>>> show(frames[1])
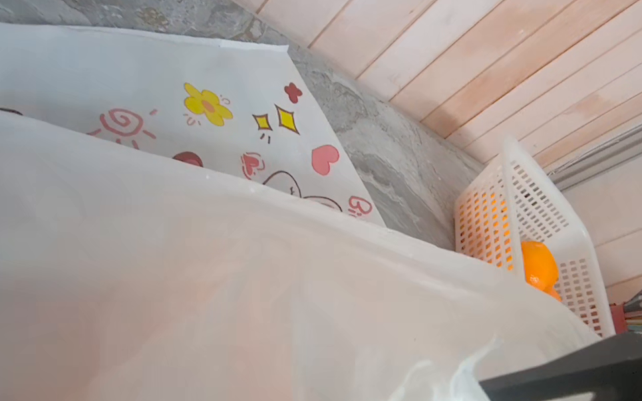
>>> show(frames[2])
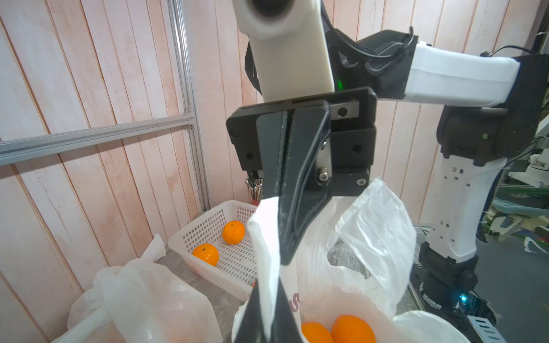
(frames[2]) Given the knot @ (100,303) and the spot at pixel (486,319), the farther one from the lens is the spot at pixel (486,319).
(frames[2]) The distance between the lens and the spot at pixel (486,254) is 56.8cm.
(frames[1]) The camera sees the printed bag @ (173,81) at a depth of 35.6cm.
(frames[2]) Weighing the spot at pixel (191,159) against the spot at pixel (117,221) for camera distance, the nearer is the spot at pixel (117,221).
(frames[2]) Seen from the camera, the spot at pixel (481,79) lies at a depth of 24.0cm.
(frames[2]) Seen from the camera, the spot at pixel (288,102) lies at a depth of 12.9cm.
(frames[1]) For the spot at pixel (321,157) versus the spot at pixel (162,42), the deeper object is the spot at pixel (321,157).
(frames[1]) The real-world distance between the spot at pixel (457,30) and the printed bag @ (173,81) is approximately 34.5cm.
